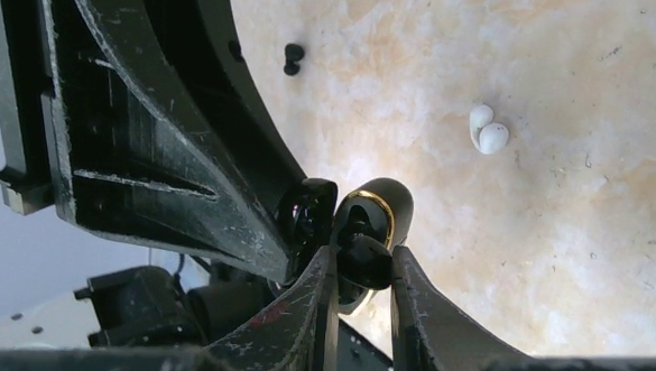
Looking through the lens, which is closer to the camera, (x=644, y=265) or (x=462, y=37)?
(x=644, y=265)

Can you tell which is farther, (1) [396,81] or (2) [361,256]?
(1) [396,81]

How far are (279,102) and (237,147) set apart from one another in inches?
10.72

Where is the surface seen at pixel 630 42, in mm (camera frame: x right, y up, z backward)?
(138, 66, -206)

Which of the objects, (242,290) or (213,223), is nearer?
(213,223)

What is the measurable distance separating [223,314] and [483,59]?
1.022ft

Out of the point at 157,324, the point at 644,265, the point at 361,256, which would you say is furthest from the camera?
the point at 157,324

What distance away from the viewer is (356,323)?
14.93 inches

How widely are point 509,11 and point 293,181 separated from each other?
16.4 centimetres

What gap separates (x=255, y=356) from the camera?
0.231 ft

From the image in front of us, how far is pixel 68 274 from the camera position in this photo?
2.257 ft

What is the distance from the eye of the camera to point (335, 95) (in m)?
0.379

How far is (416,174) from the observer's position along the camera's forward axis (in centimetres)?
31.7

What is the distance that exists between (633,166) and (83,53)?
22.3 centimetres

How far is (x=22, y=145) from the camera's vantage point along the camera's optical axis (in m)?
0.169

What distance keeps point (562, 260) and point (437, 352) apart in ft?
0.658

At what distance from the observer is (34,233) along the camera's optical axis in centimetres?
64.8

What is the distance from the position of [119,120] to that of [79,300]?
0.875 feet

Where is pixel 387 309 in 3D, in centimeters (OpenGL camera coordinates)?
(4.4, -9.0, -34.9)

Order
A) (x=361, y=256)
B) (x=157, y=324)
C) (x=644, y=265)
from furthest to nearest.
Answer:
1. (x=157, y=324)
2. (x=644, y=265)
3. (x=361, y=256)

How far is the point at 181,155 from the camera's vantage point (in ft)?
0.547

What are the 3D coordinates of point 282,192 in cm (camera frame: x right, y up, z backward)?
(-1.6, -0.2, -17.4)

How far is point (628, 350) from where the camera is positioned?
0.216 m
